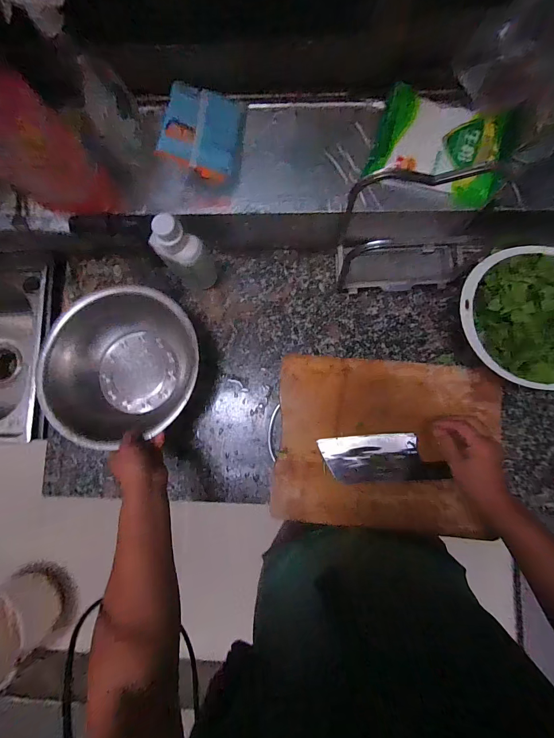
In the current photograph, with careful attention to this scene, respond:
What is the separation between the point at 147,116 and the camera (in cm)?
50.1

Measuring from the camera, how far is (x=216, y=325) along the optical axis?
0.64m

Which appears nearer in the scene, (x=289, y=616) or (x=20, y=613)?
(x=289, y=616)

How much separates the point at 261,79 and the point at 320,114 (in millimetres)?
106

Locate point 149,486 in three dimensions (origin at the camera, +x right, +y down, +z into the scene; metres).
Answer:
(-0.175, 0.161, 0.445)

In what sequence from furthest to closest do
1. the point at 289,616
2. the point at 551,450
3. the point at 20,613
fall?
the point at 20,613 > the point at 551,450 > the point at 289,616

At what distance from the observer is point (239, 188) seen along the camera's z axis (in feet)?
1.72

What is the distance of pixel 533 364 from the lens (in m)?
0.50

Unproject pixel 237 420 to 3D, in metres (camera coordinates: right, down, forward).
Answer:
(-0.074, 0.097, 0.614)

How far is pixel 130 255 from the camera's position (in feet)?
2.07

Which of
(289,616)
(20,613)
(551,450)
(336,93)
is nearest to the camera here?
(289,616)

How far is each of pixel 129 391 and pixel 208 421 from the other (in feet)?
0.53

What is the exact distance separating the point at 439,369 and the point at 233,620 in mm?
603

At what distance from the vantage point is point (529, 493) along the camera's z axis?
1.864 feet

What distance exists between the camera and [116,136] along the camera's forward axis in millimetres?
490

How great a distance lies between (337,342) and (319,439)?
184mm

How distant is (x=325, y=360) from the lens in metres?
0.60

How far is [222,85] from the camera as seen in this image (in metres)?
0.51

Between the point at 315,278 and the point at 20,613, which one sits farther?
the point at 20,613

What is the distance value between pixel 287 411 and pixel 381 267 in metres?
0.33

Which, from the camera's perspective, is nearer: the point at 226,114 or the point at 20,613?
the point at 226,114

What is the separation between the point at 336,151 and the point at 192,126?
228mm

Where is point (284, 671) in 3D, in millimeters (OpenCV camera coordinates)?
(10, 392, 420)
